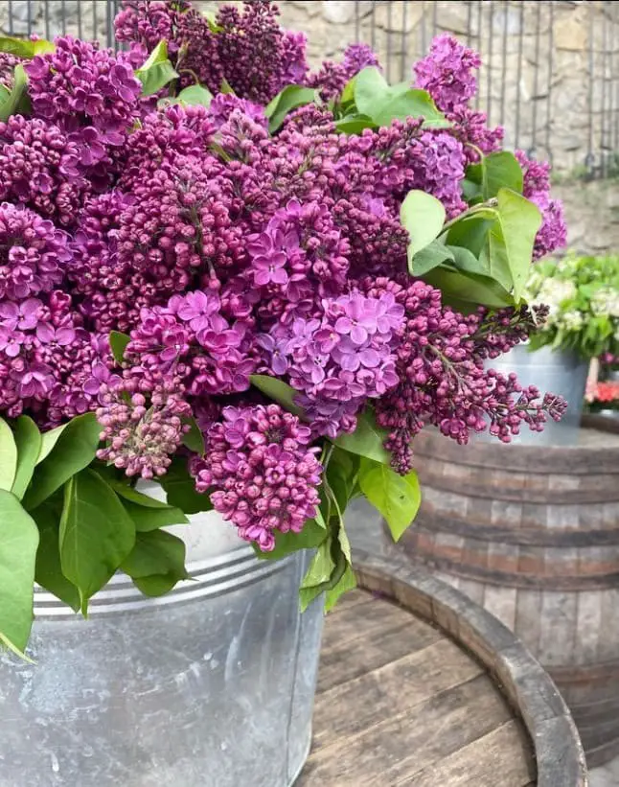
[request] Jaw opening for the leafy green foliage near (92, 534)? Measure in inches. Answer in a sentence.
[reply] A grasp on the leafy green foliage near (92, 534) requires a jaw opening of about 2.2 inches.
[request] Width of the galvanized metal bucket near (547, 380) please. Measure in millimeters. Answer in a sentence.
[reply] The real-world width of the galvanized metal bucket near (547, 380) is close to 248 millimeters.
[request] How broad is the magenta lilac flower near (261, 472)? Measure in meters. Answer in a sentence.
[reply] The physical width of the magenta lilac flower near (261, 472) comes out to 0.096 meters.
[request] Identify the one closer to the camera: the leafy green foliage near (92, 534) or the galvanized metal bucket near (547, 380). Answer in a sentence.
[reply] Between the galvanized metal bucket near (547, 380) and the leafy green foliage near (92, 534), the nearer to the camera turns out to be the leafy green foliage.
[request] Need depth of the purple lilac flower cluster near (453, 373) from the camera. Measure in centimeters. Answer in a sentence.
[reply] The purple lilac flower cluster near (453, 373) sits 82.7 centimeters from the camera.
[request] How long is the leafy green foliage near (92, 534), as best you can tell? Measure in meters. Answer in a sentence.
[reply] Measured along its longest side, the leafy green foliage near (92, 534) is about 0.106 meters.
